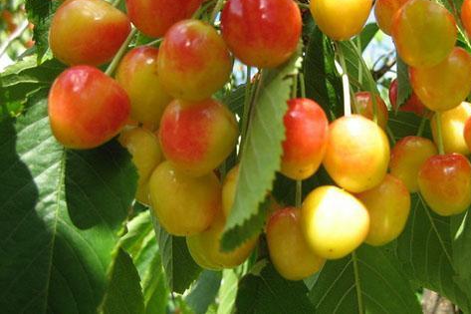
The ripe cherry at (142,86), length end to end? Round it. Reply in plain English.
I'd guess 2 centimeters.
